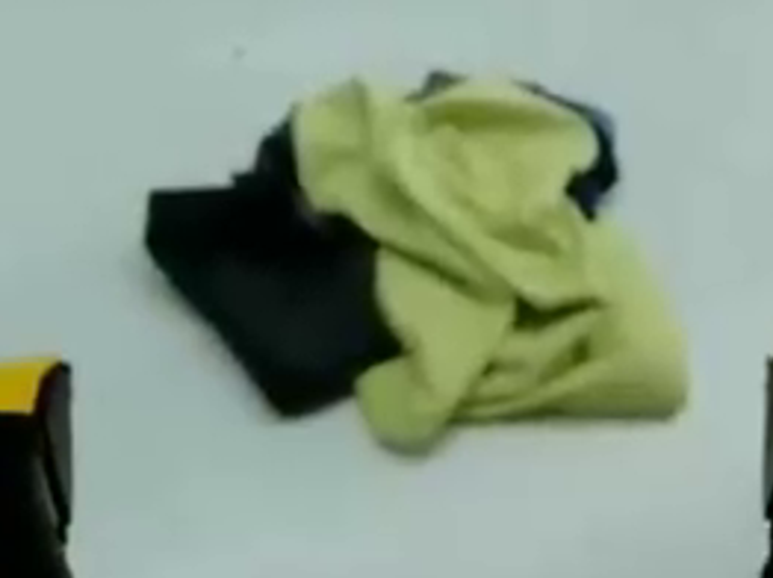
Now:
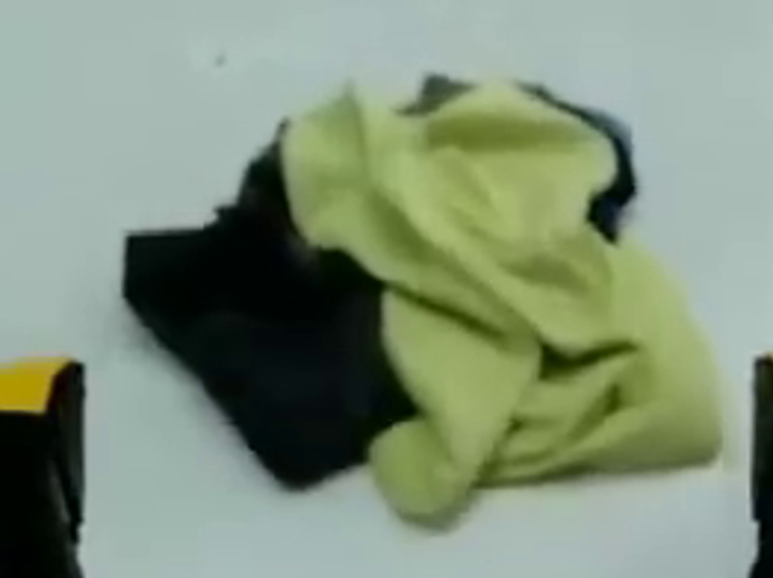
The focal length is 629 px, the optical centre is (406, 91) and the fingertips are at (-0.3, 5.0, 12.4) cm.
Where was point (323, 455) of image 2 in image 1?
[314, 387]
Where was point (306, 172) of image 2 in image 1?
[314, 146]
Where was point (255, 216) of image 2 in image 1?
[268, 180]
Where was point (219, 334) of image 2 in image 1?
[229, 281]
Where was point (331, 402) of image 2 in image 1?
[326, 341]
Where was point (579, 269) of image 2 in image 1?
[554, 235]
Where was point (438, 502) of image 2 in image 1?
[416, 433]
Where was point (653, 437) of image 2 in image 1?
[616, 385]
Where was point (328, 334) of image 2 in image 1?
[327, 283]
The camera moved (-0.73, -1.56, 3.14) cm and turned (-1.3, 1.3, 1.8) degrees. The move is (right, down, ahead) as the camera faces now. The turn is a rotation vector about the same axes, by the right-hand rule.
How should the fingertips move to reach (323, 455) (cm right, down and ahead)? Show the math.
Match in image 1: (314, 387)
Lens distortion: too large to triangulate
Estimated depth ~ 18.3 cm
Right of the camera ~ -2.8 cm
Down from the camera ~ 12.1 cm
Offset = (right, down, depth) - fingertips = (-2.8, 12.1, 18.3) - (-0.3, 5.0, 12.4) = (-2.5, 7.1, 5.9) cm
Is that point where the fingertips would close? no
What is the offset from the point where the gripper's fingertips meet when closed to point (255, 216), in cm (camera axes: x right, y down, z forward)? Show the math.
Match in image 1: (268, 180)
Lens distortion: small
With the camera's turn undone = (268, 180) rotated by (1.3, -1.3, -1.8) degrees = (256, 170)
Shift in y = 170 - 216 = -46 px
Pixels from centre = 170 - 91 = 79 px
Depth = (focal length * move down - pixels from centre * move ahead) / shift = (629 * (-1.56) - 79 * 3.14) / (-46) = (-981.24 - 248.06) / (-46) = -1229.3 / (-46) = 26.7 cm
Right of the camera ~ -6.6 cm
Down from the camera ~ 5.5 cm
Offset = (right, down, depth) - fingertips = (-6.6, 5.5, 26.7) - (-0.3, 5.0, 12.4) = (-6.3, 0.5, 14.3) cm
Is that point where the fingertips would close? no
